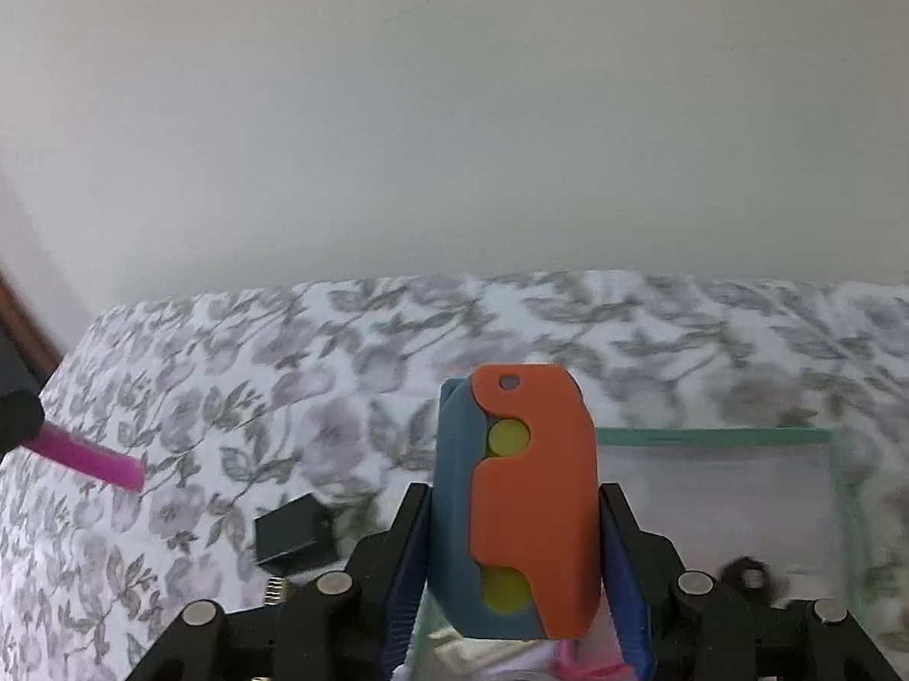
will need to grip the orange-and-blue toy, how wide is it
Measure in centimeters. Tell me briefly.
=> I'd estimate 3.9 centimetres.
